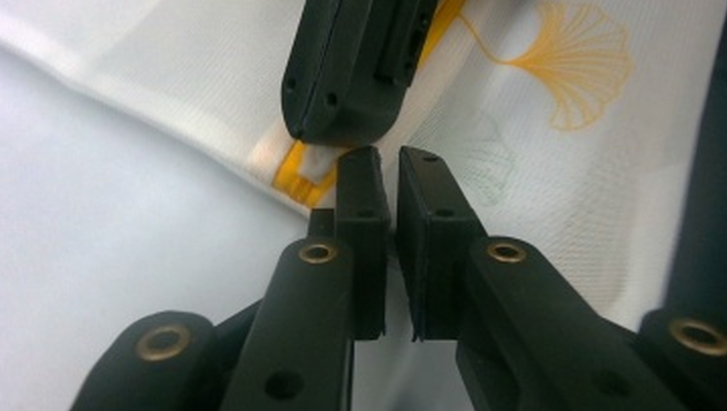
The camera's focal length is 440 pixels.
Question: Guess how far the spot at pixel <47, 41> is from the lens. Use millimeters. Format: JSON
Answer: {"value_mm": 143}

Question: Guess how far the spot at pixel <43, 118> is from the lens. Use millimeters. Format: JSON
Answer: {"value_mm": 133}

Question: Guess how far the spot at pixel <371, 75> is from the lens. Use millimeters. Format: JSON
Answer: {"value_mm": 93}

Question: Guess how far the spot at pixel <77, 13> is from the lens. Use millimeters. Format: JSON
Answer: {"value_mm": 148}

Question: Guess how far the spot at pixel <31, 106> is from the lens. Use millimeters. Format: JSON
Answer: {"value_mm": 136}

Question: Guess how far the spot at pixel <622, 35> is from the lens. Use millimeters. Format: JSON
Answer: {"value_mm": 143}

